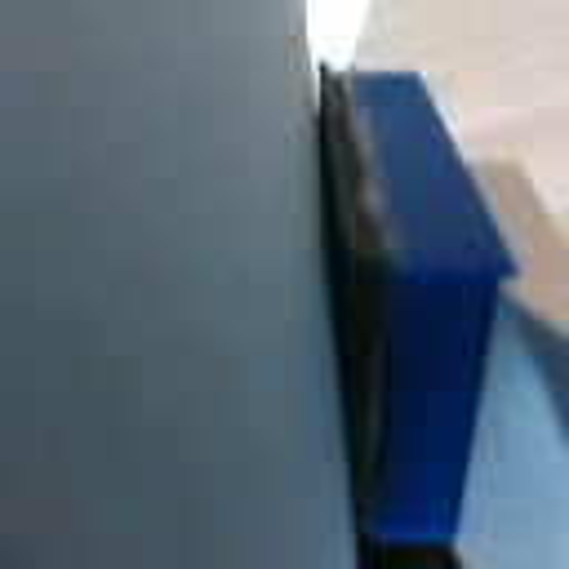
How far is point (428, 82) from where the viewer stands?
309mm

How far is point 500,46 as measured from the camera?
0.303m

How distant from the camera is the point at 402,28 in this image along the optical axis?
0.946 feet

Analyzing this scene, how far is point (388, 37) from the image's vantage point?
0.290 m

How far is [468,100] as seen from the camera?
0.320m

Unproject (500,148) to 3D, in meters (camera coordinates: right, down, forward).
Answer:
(0.133, -0.062, 0.343)

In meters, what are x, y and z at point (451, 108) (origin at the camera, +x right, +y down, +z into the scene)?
(0.096, -0.076, 0.321)

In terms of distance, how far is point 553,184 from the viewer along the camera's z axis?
366 mm

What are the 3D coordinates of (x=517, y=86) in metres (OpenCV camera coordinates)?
(0.134, -0.085, 0.320)

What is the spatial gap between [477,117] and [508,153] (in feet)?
0.111

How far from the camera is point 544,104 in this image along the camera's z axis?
0.329 metres

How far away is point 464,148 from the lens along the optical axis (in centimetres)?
33.9

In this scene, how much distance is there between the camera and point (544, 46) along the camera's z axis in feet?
1.010
